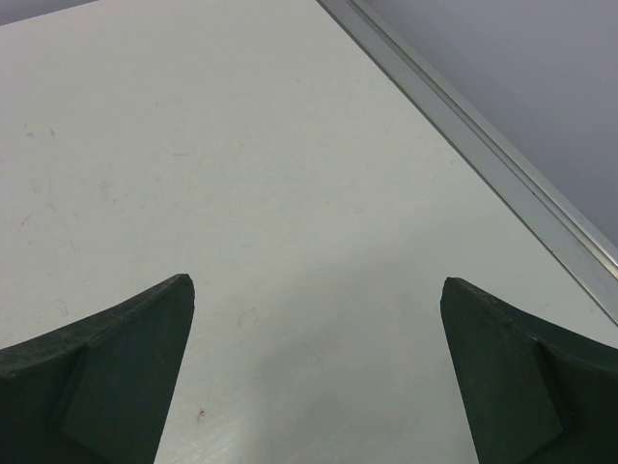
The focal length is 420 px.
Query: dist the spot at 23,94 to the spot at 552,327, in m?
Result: About 0.413 m apart.
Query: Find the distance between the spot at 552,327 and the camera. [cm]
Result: Depth: 9.5 cm.
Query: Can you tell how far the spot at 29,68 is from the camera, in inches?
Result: The camera is 14.6 in from the spot at 29,68.
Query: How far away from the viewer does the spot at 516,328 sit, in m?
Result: Roughly 0.093 m.
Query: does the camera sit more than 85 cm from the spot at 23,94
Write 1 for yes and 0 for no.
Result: 0
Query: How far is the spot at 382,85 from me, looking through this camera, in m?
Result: It's roughly 0.340 m from the lens.
